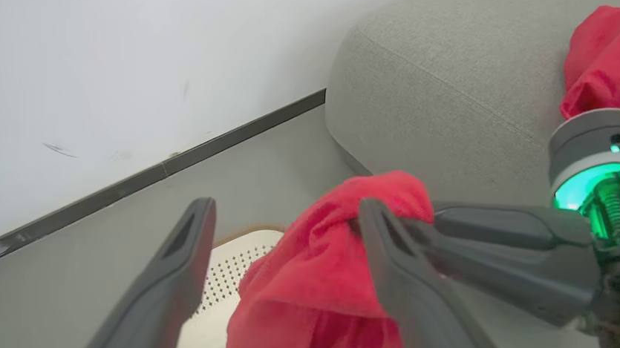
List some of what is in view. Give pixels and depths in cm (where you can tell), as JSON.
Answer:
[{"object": "hanging garment", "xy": [311, 315]}, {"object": "grey seat", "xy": [452, 70], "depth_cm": 48.6}]

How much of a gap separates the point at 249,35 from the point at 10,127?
45.9 cm

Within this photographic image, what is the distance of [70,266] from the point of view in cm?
69.3

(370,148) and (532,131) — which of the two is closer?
(532,131)

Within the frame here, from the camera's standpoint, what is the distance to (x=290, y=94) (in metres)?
0.921

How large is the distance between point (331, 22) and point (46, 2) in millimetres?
571

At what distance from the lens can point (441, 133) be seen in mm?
504

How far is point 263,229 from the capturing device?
55.9 centimetres

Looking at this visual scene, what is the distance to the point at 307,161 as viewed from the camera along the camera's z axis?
86.3 cm

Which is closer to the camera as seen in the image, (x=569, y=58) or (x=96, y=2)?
(x=569, y=58)

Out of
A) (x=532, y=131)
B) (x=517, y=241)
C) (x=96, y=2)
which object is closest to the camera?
(x=517, y=241)

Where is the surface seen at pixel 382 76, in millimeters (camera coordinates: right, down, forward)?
(108, -151, 561)

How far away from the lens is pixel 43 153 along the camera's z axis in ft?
2.070

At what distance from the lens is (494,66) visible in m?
0.467

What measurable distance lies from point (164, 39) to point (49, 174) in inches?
13.24

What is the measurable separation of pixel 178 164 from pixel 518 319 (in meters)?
0.732

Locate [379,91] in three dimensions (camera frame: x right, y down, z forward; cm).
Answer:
(10.7, -12.9, 57.2)

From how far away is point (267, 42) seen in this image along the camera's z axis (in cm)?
77.6
